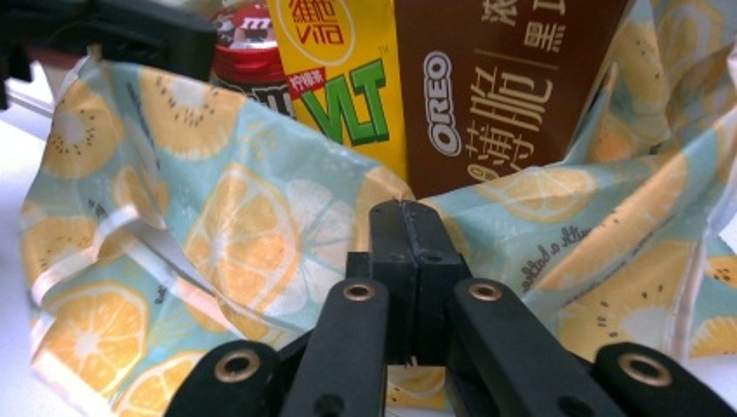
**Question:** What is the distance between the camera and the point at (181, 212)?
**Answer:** About 13.7cm

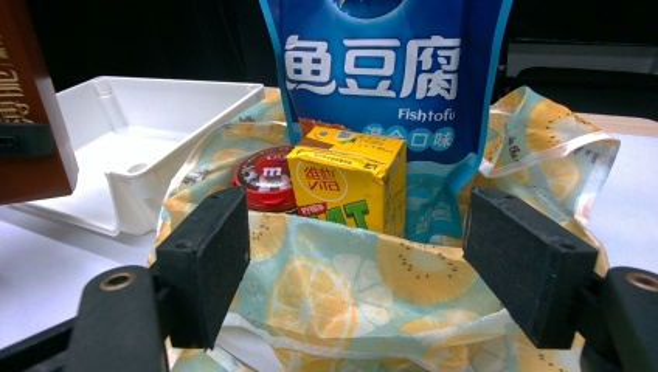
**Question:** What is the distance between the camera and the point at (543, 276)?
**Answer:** About 7.2cm

